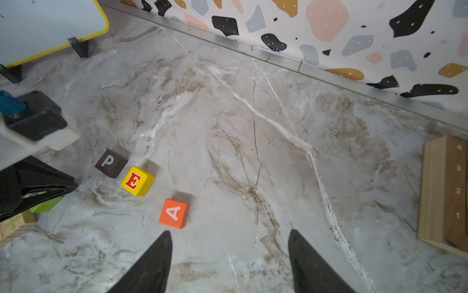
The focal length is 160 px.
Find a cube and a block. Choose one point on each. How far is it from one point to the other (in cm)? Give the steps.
Cube: at (111, 163), depth: about 23.6 cm
Block: at (139, 179), depth: about 22.1 cm
Offset across the image: about 5.2 cm
Depth offset = 23.6 - 22.1 = 1.5 cm
Distance = sqrt(offset across the image^2 + depth offset^2) = sqrt(5.2^2 + 1.5^2) = 5.4 cm
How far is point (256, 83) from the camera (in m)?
0.275
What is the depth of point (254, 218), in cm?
21.3
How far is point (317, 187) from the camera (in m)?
0.220
